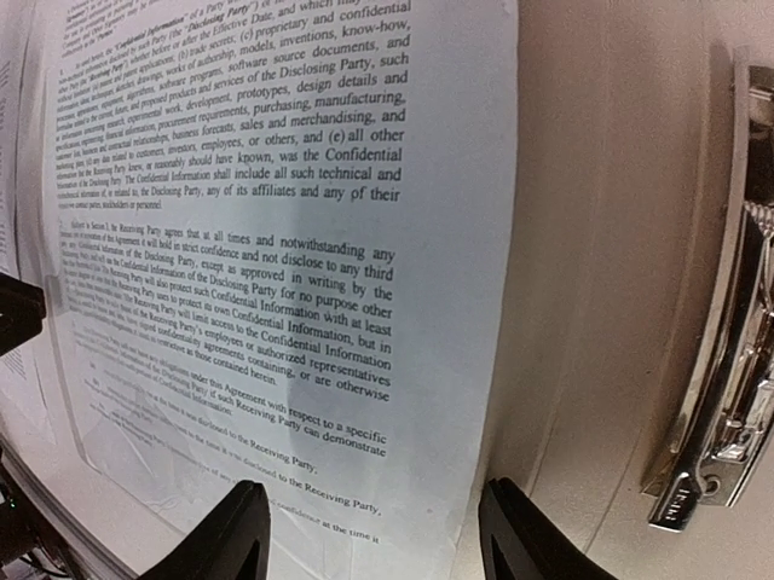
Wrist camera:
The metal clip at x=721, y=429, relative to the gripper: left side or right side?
Right, no doubt.

